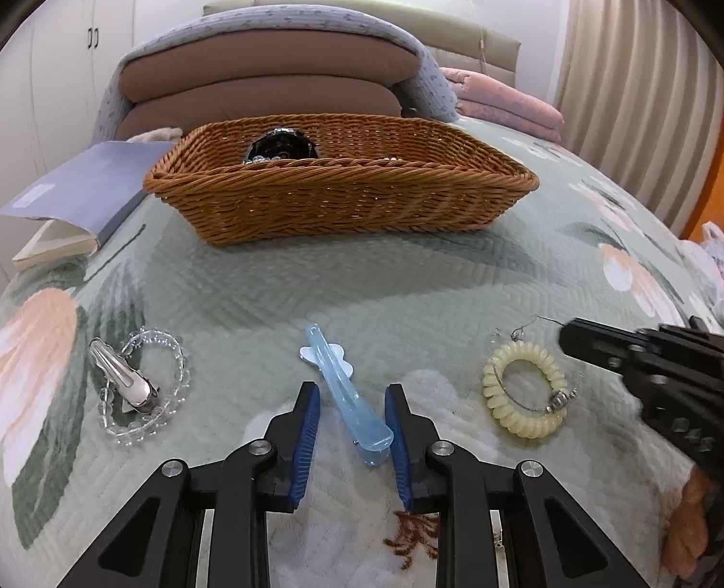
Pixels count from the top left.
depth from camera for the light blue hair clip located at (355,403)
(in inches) 4.4in
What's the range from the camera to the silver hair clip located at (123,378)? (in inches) 4.0in
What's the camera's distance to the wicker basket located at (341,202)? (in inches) 7.1in
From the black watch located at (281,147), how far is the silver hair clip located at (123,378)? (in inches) 7.8in
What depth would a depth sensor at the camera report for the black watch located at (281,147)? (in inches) 8.4in
